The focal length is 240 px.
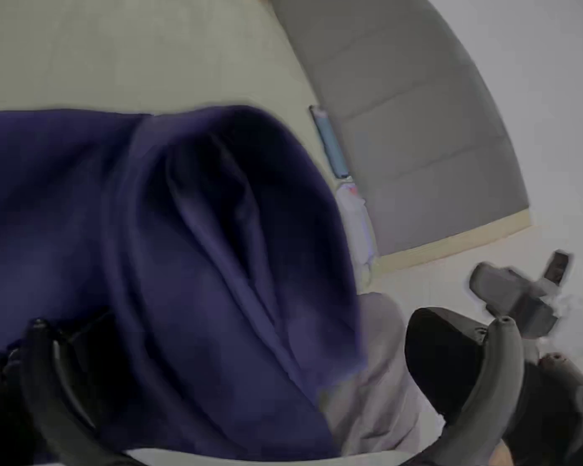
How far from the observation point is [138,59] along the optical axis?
0.141 m

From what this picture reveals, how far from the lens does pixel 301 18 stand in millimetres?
462

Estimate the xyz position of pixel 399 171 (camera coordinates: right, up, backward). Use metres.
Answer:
(0.228, 0.122, -0.455)

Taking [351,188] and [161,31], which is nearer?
[161,31]

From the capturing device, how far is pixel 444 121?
1.241 ft

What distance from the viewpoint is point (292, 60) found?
462 mm

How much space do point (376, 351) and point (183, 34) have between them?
1.485 feet

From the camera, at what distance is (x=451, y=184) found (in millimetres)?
403

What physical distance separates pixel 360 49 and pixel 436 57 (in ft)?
0.579

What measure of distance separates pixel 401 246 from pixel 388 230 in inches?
1.81

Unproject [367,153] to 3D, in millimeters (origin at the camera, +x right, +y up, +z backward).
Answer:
(168, 171, -484)

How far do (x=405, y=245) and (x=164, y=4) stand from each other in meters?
0.597

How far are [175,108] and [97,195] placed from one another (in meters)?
0.117

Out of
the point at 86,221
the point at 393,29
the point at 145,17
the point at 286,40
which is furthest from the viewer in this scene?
the point at 286,40

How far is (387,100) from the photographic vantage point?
0.426 metres

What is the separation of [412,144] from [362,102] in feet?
0.472

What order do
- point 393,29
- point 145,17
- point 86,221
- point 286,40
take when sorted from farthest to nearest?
point 286,40 > point 393,29 > point 145,17 > point 86,221

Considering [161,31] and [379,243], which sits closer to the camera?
[161,31]

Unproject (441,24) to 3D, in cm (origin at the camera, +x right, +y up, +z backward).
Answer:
(34.6, 43.4, -31.0)

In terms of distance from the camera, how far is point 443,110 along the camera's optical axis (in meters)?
0.373

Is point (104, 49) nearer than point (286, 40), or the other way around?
point (104, 49)

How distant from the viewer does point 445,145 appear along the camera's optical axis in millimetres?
391

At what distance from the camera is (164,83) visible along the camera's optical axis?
0.165m
